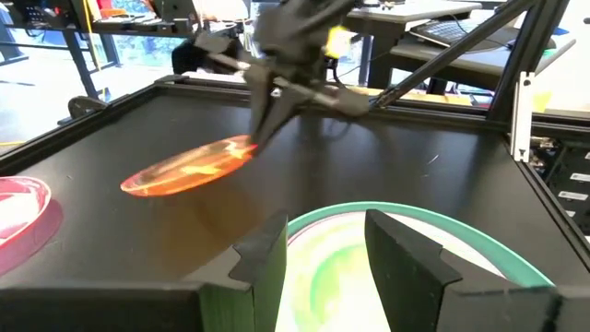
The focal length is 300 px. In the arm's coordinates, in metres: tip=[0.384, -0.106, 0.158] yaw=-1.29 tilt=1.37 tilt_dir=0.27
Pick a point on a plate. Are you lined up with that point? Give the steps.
Plate: pixel (188, 168)
Where the gripper would land if it went straight down: below the picture
Error right in the picture ≈ -0.103 m
Error up in the picture ≈ 0.139 m
Picture right, in the arm's axes = (cos(yaw), sin(yaw)) = (cos(-1.29), sin(-1.29)) = (0.277, -0.961)
Picture up, in the arm's axes = (-sin(yaw), cos(yaw)) = (0.961, 0.277)
Move = error right * picture right + error up * picture up = -0.103 * (0.277, -0.961) + 0.139 * (0.961, 0.277) = (0.105, 0.137) m
Target = tip + move = (0.384, -0.106) + (0.105, 0.137) = (0.489, 0.031) m
Length of the move = sqrt(0.105^2 + 0.137^2) = 0.173 m
Lined up (within 0.02 m)? 0.173 >= 0.02, so no
